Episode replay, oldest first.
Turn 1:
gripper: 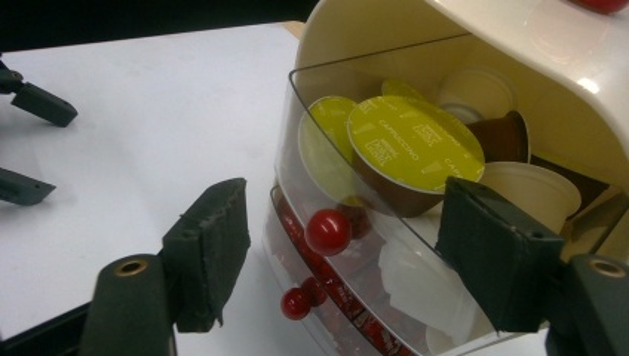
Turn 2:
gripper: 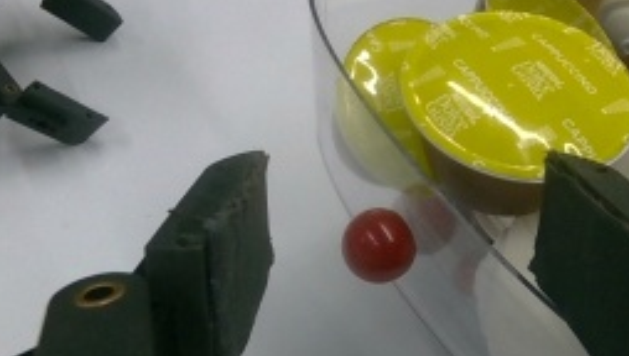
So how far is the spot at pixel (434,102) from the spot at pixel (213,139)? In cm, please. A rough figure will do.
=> about 20 centimetres
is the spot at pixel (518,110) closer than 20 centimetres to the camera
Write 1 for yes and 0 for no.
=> 1
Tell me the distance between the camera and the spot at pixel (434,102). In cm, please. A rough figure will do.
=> about 12 centimetres
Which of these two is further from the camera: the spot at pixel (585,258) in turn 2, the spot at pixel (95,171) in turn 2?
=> the spot at pixel (95,171) in turn 2
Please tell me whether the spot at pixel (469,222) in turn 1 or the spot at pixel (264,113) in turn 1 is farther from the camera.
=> the spot at pixel (264,113) in turn 1
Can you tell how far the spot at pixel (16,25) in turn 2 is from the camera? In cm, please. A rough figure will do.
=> about 35 centimetres
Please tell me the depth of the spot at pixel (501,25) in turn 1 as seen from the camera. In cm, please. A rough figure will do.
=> about 8 centimetres
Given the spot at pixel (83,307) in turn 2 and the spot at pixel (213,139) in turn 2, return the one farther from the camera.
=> the spot at pixel (213,139) in turn 2
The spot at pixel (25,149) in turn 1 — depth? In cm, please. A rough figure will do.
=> about 27 centimetres
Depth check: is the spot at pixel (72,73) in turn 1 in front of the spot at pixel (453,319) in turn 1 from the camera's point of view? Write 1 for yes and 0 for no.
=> 0
